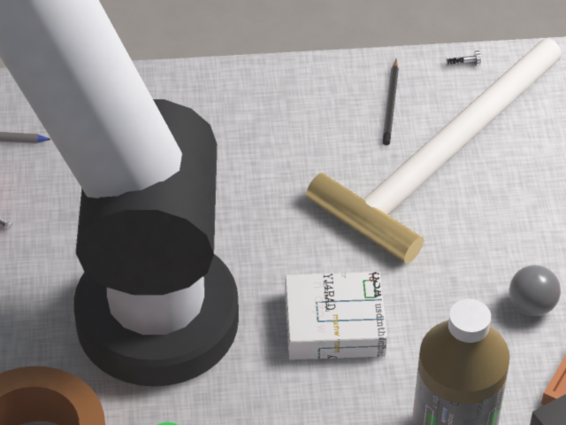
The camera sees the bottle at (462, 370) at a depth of 1.3 meters.
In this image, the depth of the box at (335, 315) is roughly 1.5 meters.
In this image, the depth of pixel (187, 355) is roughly 1.4 meters.
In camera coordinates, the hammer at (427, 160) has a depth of 1.6 meters.
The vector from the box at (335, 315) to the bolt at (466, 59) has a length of 0.3 meters.
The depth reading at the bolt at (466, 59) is 1.7 meters.
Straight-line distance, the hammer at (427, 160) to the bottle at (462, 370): 0.3 meters.
